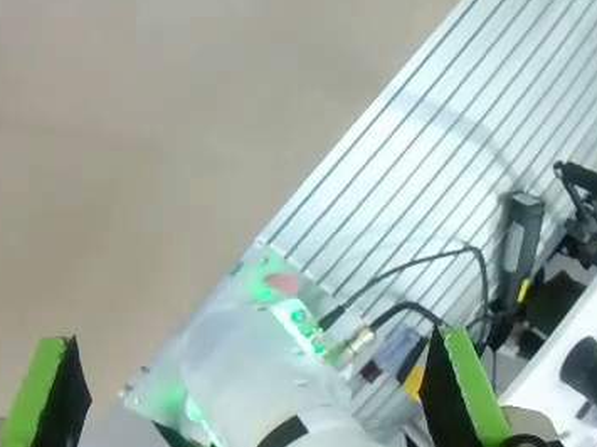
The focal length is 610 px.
From where the picture was taken, pixel (202,268) is about 464 millimeters away.
The range from the camera to the ribbed metal plate located at (461,162) is 735 millimeters.
From the viewpoint of this photo, pixel (296,399) is 550 millimeters away.
Given pixel (19,340) and pixel (385,204), the farther one from the lens is pixel (385,204).
The camera is separated from pixel (98,108) by 381 millimeters.
